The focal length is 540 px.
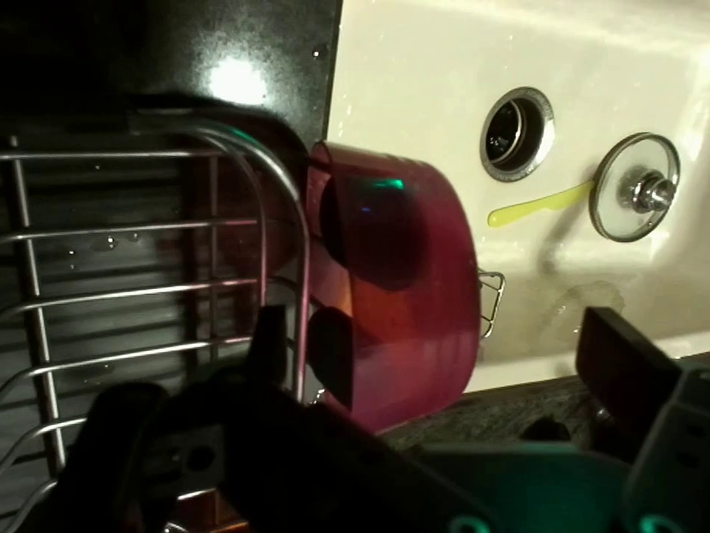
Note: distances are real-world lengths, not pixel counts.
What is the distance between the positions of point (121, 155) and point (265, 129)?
88 millimetres

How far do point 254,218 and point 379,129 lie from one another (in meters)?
0.346

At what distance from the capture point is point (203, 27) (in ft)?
0.840

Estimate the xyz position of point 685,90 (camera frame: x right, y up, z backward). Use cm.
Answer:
(43.9, 23.5, -74.8)

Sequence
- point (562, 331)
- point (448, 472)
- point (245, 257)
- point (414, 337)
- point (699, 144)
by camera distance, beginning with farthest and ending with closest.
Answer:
1. point (699, 144)
2. point (562, 331)
3. point (245, 257)
4. point (414, 337)
5. point (448, 472)

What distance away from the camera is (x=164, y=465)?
0.108m

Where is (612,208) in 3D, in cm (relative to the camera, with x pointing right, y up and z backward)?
(35.1, 7.9, -76.1)

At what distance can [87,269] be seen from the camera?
239 millimetres

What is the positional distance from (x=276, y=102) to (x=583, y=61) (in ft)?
1.705

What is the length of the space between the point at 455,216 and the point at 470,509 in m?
0.125

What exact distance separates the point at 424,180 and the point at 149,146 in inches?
4.75

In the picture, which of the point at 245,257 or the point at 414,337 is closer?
the point at 414,337

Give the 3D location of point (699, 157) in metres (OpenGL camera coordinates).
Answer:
(0.480, 0.153, -0.785)

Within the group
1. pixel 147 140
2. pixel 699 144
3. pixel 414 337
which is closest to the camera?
pixel 414 337

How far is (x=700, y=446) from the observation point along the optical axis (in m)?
0.090

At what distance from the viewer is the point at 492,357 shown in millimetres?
523

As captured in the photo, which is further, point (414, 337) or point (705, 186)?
point (705, 186)

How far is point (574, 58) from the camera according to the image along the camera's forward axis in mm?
658

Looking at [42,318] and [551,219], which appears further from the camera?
[551,219]

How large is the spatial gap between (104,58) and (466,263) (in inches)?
7.34

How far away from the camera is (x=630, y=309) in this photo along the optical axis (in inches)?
28.58

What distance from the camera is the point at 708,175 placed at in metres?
0.787

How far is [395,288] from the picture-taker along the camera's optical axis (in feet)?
0.551
